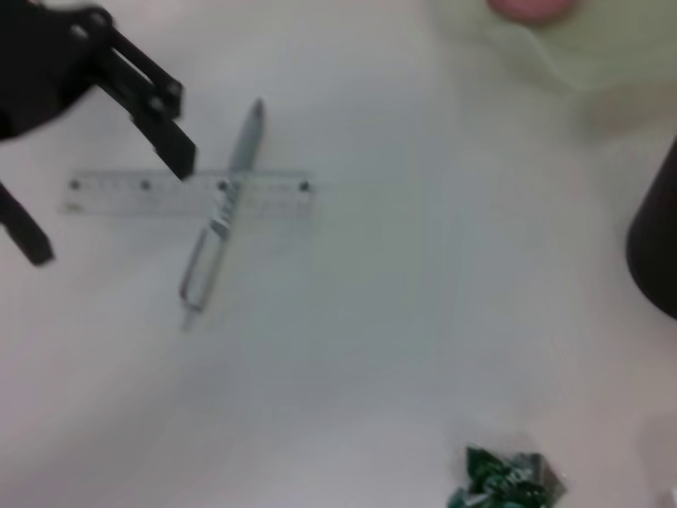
[request] Pixel [3, 466] is how far from the camera (centimeters)? Tell me briefly.
[reply] Approximately 32.4 centimeters.
[request] Estimate how far from the lens pixel [377, 143] is. I need it in centimeters. Tell me briefly.
[reply] It's 37.5 centimeters away.
[request] Report the depth value at pixel [419, 423]. I need it in centimeters. Tell me briefly.
[reply] 30.1 centimeters.
[request] Distance of pixel [52, 377] from the lens (centimeters)? Tell me briefly.
[reply] About 34.2 centimeters from the camera.
[request] How far is pixel [423, 109] from me, looking through this camera (centimeters)? Tell me briefly.
[reply] Estimated at 38.0 centimeters.
